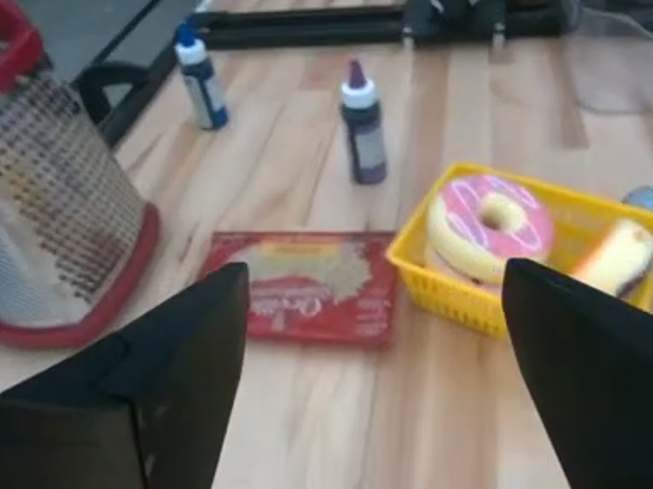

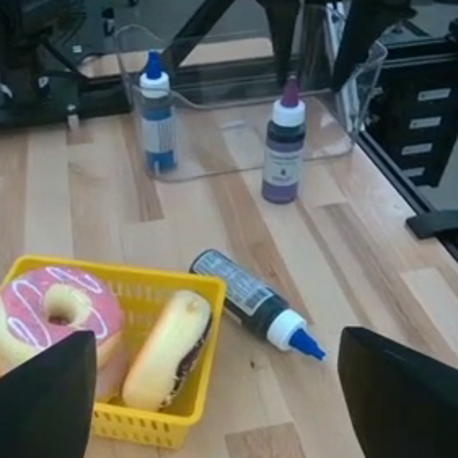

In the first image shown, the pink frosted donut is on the right.
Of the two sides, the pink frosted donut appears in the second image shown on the left.
